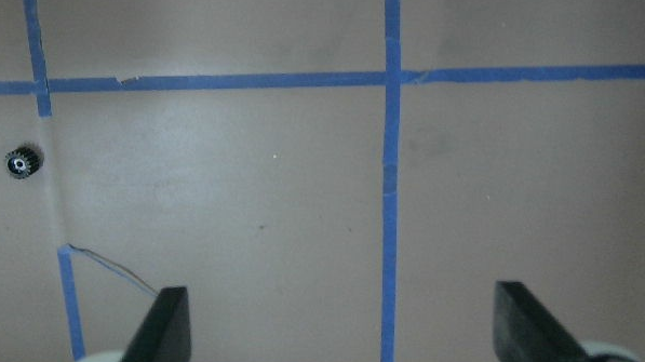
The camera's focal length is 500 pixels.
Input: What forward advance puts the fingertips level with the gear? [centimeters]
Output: 20.4 centimetres from the fingertips.
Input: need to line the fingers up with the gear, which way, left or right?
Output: The gear? left.
